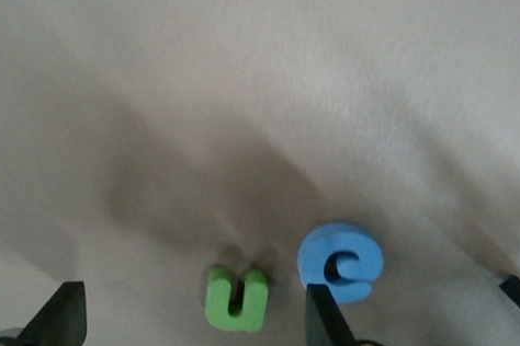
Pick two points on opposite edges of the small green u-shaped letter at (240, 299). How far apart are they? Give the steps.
True size ≈ 2.3 cm
Endpoints: (206, 297), (266, 302)
Size in pixels = √((266 - 206)² + (302 - 297)²) = 60 px
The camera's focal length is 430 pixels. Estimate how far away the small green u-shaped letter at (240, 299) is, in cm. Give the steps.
Depth = focal length · true size / size in pixels = 430 · 2.3 / 60 = 16.5 cm
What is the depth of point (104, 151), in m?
0.149
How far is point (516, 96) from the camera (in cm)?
14.6
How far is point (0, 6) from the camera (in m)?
0.134
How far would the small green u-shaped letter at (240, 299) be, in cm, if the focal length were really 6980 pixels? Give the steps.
Depth = focal length · true size / size in pixels = 6980 · 2.3 / 60 = 267.6 cm
